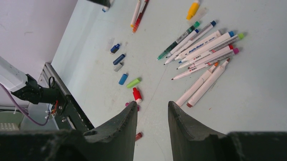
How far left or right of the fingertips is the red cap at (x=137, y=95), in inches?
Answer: Left by 1.5 in.
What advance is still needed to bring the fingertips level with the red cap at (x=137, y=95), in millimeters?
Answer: 135 mm.
